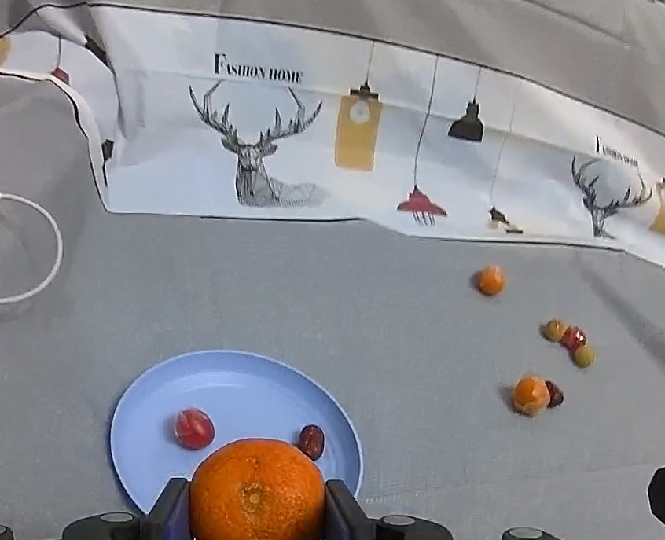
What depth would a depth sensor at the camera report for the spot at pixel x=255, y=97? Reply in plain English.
In this image, the depth of the spot at pixel x=255, y=97 is roughly 0.79m.
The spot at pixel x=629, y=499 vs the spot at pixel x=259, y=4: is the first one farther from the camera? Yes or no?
no
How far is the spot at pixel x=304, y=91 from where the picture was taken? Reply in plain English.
The spot at pixel x=304, y=91 appears at a camera distance of 0.80m.
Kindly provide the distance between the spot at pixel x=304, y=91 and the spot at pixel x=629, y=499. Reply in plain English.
In the real scene, the spot at pixel x=304, y=91 and the spot at pixel x=629, y=499 are separated by 0.66m, point to point.
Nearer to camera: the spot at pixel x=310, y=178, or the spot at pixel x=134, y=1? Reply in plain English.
Of the spot at pixel x=310, y=178 and the spot at pixel x=134, y=1, nearest the camera position is the spot at pixel x=134, y=1.
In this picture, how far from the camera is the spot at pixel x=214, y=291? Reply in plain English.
In this image, the depth of the spot at pixel x=214, y=291 is roughly 0.60m.
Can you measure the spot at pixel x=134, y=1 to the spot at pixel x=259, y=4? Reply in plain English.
Measured in 3D, the distance from the spot at pixel x=134, y=1 to the spot at pixel x=259, y=4 is 0.17m.
